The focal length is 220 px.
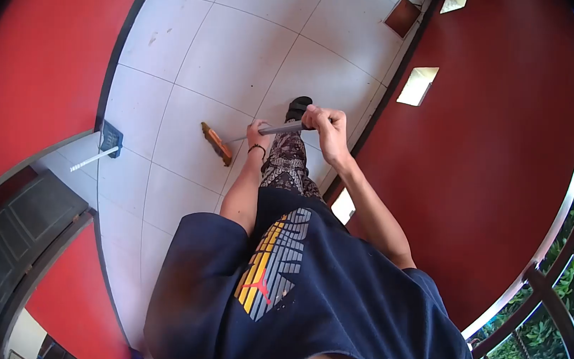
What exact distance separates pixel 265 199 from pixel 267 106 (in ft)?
2.82

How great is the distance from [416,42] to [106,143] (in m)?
2.46

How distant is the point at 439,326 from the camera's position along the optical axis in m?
0.17

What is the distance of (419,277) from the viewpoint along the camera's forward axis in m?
0.30

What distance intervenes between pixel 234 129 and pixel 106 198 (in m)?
1.50

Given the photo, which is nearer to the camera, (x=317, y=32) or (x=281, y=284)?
(x=281, y=284)

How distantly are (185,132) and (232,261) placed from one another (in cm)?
131.5

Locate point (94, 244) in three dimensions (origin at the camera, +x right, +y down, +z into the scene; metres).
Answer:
(-2.104, 0.690, 1.583)

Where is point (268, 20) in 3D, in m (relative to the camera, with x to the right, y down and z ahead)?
(-0.113, -0.980, 1.080)

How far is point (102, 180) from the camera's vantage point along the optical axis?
1.48 metres

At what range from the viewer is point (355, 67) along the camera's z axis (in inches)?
47.26

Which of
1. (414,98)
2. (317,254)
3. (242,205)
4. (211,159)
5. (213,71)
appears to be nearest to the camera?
(317,254)

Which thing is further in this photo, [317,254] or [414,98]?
[414,98]

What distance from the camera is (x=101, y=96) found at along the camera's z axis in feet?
3.74

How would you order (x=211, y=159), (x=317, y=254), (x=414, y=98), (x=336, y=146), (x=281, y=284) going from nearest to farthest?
1. (x=281, y=284)
2. (x=317, y=254)
3. (x=336, y=146)
4. (x=414, y=98)
5. (x=211, y=159)

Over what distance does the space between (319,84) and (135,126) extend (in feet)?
4.41

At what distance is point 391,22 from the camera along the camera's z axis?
3.476 feet

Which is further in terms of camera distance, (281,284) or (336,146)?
(336,146)

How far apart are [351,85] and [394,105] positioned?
29.8 cm

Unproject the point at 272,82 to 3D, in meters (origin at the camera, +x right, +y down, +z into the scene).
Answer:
(-0.091, -0.592, 1.240)

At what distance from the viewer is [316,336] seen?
0.17 m

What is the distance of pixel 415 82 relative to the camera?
102.4 cm

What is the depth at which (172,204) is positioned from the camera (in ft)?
5.10
